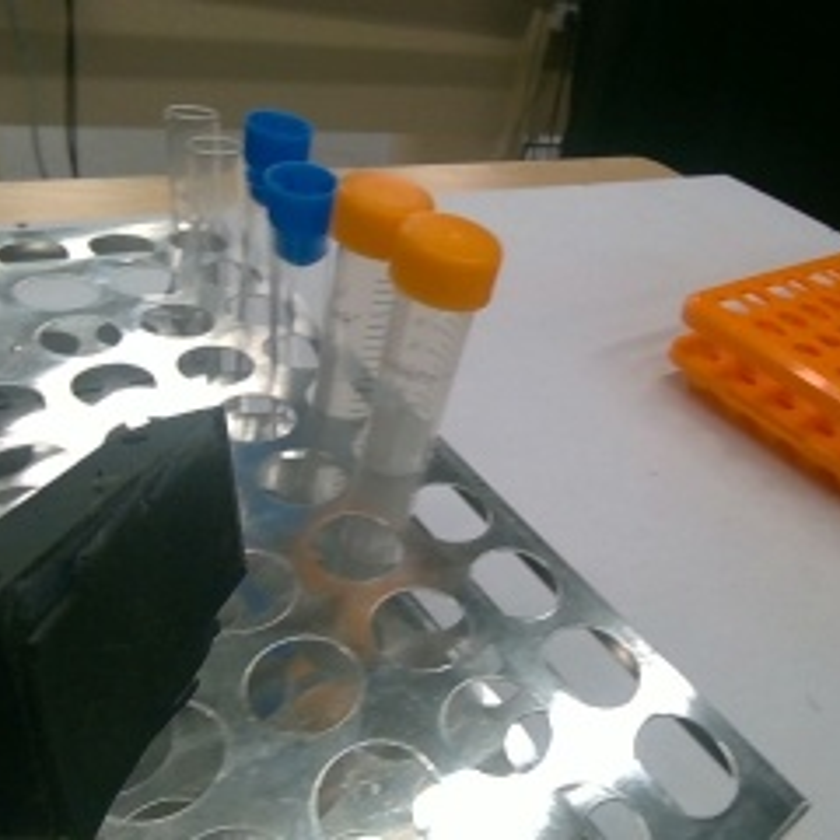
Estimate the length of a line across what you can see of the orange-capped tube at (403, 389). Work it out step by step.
Actual size ~ 6.6 cm
Opposite edges: (363, 510), (460, 218)
Size in pixels = sqrt((460 - 363)**2 + (510 - 218)**2) = 308 px
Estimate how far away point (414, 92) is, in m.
1.773
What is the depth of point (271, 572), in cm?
14.5
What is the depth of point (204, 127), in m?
0.223
